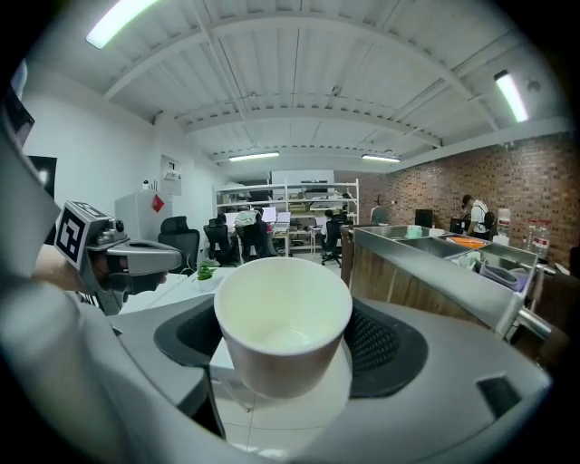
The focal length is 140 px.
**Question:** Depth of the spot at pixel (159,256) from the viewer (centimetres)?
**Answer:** 13.9 centimetres

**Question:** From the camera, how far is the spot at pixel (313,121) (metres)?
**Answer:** 2.165 metres

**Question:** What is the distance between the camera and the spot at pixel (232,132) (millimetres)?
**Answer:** 2373 millimetres

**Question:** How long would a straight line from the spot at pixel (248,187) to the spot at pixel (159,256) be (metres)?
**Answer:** 3.459 metres

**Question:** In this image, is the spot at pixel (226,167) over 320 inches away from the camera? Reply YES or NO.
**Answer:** NO

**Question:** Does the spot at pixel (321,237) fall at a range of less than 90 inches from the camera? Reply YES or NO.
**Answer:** NO

